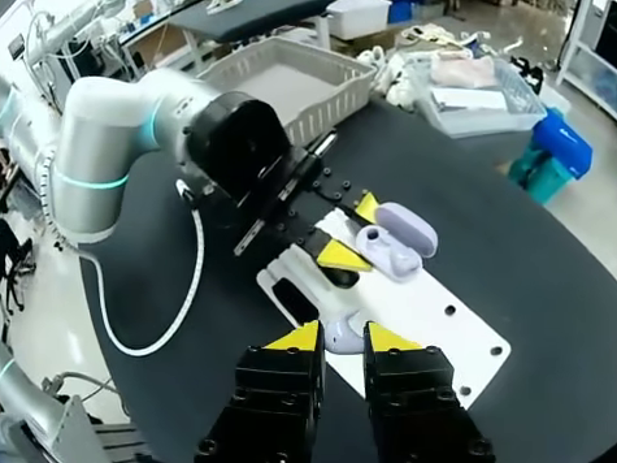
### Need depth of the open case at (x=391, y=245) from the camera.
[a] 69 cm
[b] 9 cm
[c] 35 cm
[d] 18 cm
[d] 18 cm

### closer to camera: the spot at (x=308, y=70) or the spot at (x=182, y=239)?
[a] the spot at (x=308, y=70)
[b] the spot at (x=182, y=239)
[b] the spot at (x=182, y=239)

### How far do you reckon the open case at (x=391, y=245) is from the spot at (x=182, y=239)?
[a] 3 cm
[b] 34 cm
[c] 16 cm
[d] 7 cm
[b] 34 cm

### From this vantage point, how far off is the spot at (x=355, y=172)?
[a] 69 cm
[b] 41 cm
[b] 41 cm

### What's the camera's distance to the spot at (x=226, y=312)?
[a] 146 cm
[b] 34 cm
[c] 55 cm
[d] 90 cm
[b] 34 cm

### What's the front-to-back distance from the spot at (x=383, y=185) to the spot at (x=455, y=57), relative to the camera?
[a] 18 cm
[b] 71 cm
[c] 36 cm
[c] 36 cm

